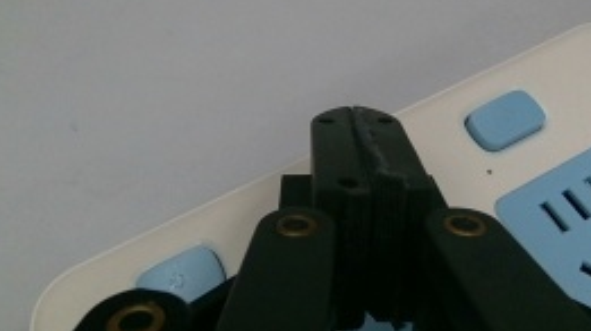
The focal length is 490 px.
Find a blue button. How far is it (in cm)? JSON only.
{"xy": [508, 119], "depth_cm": 11.8}
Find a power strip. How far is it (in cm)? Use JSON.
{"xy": [578, 141], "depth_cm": 11.6}
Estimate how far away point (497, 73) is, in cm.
12.7
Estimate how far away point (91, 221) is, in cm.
14.4
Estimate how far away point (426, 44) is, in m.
0.17
